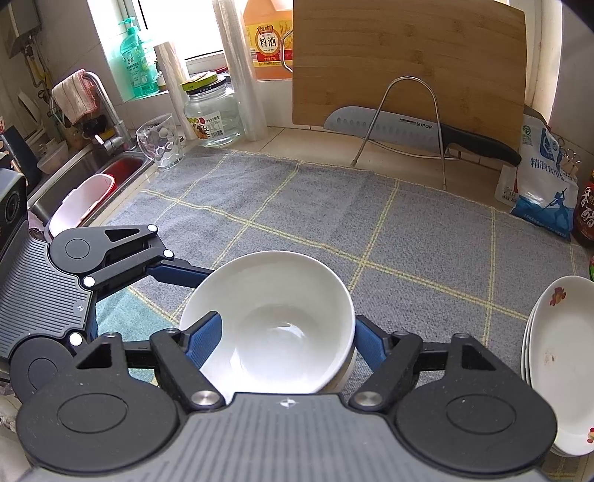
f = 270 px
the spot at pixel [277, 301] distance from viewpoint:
178 millimetres.
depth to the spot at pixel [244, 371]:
151 millimetres.
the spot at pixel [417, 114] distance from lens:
320 millimetres.
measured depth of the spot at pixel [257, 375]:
150 millimetres.
